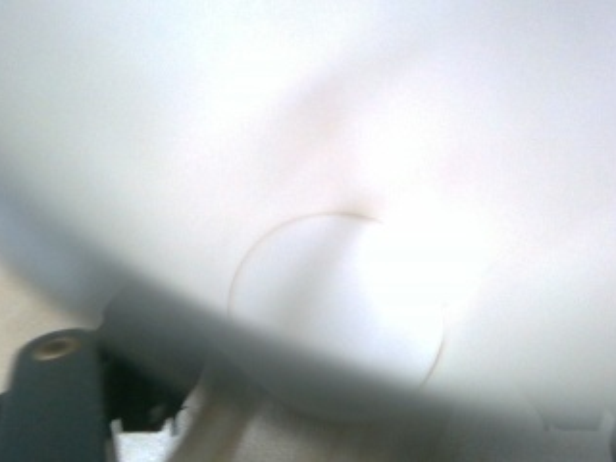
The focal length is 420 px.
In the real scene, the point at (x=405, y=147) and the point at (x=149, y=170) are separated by 76 mm, point to point.
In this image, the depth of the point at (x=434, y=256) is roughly 96 mm.
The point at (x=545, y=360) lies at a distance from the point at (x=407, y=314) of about 30 mm.
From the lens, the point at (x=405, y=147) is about 125 mm away.
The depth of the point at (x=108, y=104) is 139 mm.
